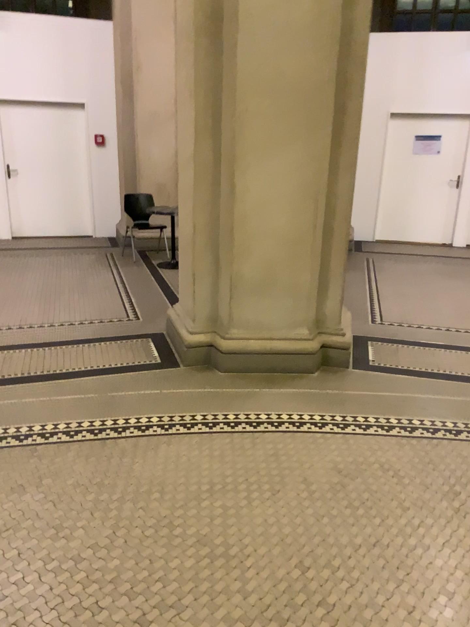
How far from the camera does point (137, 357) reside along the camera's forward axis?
371cm

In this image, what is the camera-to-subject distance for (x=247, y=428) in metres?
2.87

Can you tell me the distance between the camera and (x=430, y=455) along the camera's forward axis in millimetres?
2643

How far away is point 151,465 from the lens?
8.23 ft

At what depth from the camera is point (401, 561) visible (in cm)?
196

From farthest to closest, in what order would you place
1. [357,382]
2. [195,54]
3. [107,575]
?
[357,382], [195,54], [107,575]

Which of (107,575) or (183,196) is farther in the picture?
(183,196)

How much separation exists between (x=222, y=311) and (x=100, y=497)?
161cm

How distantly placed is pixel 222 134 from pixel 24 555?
2.49m

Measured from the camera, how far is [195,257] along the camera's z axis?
3625 mm

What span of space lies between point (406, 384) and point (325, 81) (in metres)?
2.01

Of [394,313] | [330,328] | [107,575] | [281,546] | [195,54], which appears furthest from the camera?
[394,313]

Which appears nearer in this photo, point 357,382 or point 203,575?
point 203,575

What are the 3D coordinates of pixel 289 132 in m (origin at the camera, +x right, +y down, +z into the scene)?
(0.34, -1.07, 3.18)

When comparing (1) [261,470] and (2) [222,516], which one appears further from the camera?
(1) [261,470]

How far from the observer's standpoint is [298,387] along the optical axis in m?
3.32

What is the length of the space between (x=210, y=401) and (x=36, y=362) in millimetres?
1342

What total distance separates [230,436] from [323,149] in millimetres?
1839

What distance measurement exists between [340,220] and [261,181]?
59 centimetres

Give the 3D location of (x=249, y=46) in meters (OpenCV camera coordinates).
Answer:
(0.09, -1.52, 3.02)

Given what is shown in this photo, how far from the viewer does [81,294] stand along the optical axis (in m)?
4.95

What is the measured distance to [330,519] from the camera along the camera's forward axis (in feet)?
7.11

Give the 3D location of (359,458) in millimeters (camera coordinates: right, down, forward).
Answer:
(636, 764, 2611)
